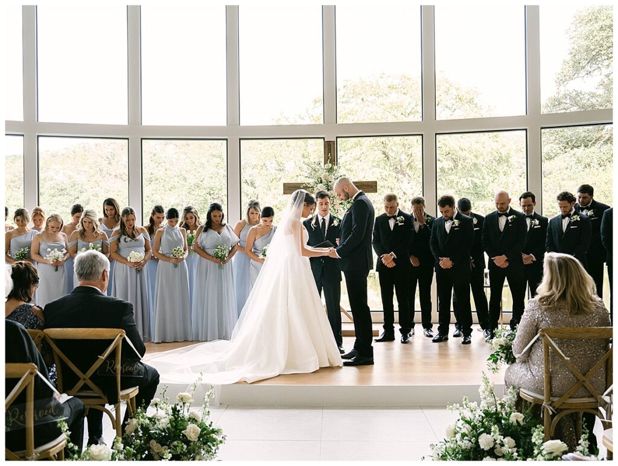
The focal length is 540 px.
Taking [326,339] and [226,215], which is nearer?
[326,339]

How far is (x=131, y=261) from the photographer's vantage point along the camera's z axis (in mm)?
6730

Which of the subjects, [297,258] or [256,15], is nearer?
[297,258]

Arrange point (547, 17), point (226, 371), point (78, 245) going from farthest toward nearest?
point (547, 17) → point (78, 245) → point (226, 371)

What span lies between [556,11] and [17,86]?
8344 mm

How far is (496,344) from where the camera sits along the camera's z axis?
347 cm

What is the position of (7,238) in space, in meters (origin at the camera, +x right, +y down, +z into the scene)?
(-3.88, 0.07, 7.00)

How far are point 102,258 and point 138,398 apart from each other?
0.98 m

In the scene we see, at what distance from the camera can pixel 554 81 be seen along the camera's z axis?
323 inches

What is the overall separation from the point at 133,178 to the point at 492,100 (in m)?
5.80

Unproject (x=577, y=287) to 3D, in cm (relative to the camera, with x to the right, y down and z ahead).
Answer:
(152, 31, 307)

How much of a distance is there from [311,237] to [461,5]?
463 centimetres

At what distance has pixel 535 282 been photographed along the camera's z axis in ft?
22.8

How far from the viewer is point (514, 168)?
8.37 metres

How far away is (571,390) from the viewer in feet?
9.86

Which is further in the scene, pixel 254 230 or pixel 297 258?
pixel 254 230

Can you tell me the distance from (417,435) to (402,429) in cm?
15

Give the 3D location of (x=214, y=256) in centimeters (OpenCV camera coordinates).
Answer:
(-119, 30, 684)

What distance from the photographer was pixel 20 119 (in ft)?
27.7

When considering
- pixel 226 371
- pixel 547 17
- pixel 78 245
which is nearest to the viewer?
pixel 226 371

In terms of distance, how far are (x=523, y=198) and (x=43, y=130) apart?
7.11 metres

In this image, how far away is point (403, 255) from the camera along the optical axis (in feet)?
22.6

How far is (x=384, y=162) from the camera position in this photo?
8.75 metres
